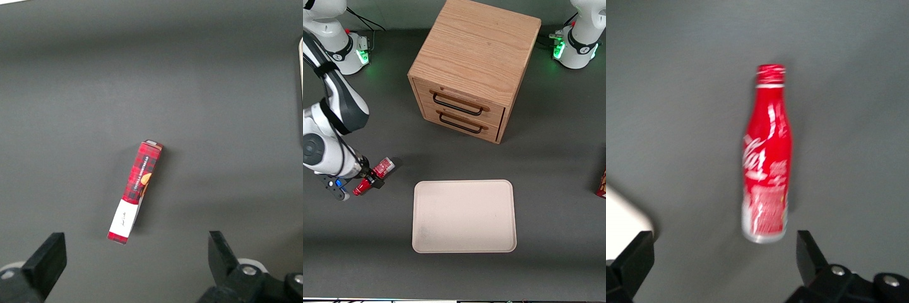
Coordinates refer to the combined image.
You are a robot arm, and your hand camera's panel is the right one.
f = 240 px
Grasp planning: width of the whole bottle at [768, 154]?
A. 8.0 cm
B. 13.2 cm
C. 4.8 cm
C.
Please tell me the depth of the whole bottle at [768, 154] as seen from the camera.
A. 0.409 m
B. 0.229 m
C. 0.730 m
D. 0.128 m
B.
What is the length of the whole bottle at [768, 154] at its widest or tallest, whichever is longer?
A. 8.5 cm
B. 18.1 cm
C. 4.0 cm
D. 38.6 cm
B.
